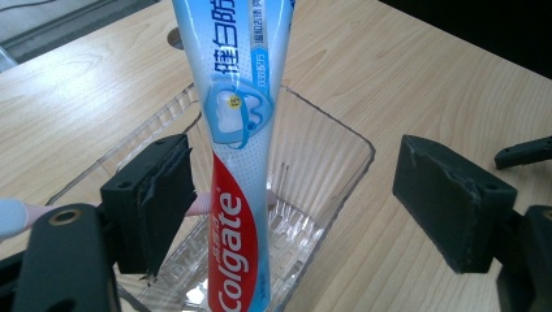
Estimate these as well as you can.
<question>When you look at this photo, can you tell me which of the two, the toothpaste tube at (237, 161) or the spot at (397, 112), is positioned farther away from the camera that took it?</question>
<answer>spot at (397, 112)</answer>
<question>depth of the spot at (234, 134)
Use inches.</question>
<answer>4.7</answer>
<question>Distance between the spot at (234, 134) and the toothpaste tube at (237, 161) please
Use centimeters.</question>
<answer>1.2</answer>
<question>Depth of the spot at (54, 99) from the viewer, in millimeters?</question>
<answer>269</answer>
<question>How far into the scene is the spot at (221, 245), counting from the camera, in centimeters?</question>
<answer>13.3</answer>
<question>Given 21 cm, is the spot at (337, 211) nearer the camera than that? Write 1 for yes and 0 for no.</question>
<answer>1</answer>
